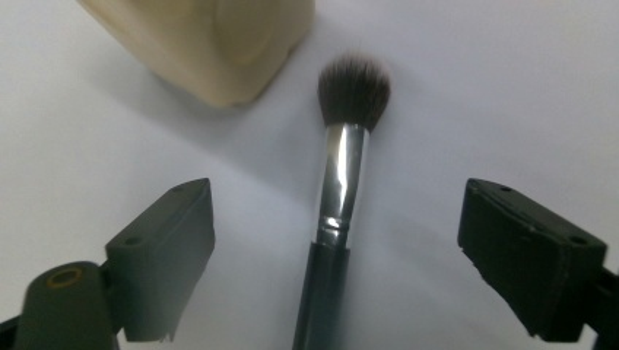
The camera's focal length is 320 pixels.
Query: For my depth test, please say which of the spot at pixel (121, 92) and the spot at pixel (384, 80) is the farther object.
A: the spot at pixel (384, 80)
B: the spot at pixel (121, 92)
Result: B
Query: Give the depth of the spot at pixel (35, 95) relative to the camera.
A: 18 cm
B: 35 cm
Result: A
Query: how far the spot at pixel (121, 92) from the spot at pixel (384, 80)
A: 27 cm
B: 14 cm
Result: B
